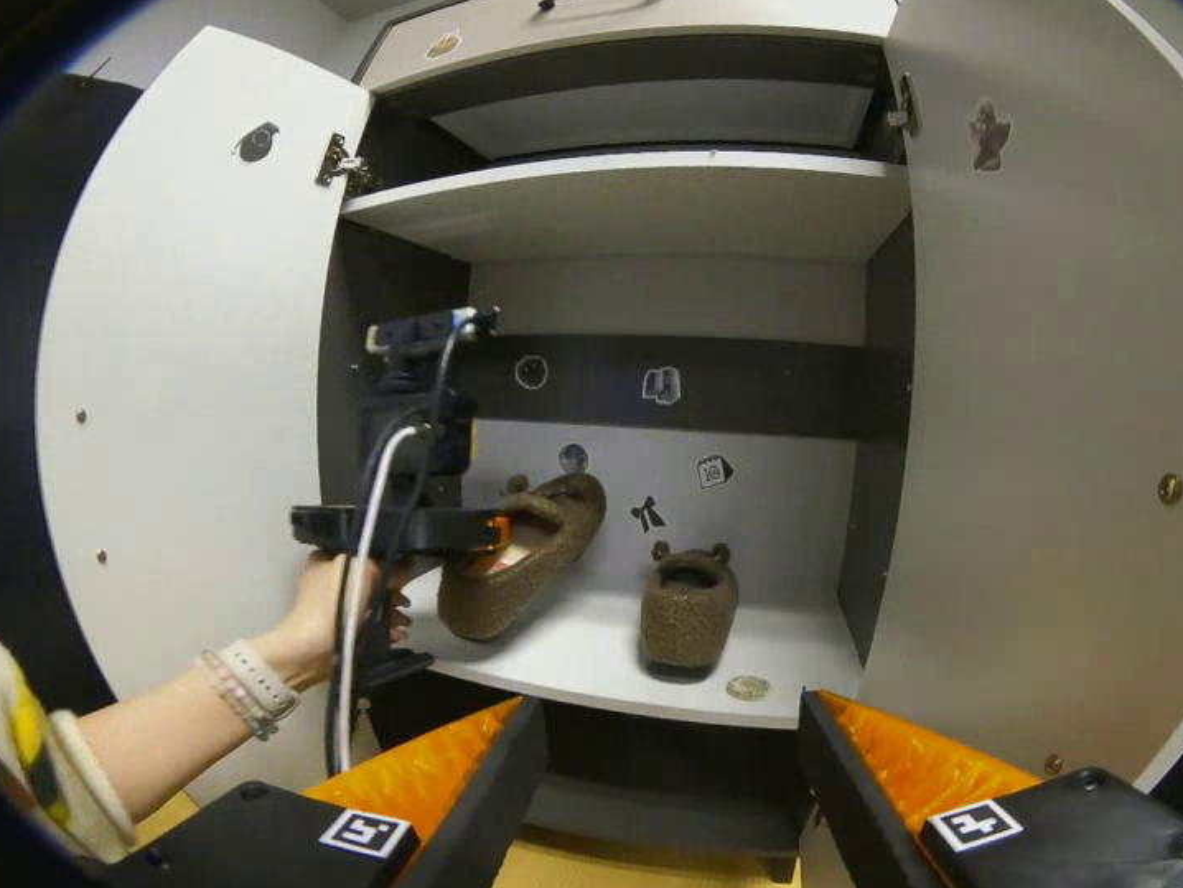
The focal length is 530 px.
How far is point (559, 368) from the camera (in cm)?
63.3
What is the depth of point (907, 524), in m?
0.31
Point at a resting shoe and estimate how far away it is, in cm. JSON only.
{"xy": [687, 613], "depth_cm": 42.0}
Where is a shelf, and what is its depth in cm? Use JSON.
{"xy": [580, 651], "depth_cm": 44.6}
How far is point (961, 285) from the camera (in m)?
0.23
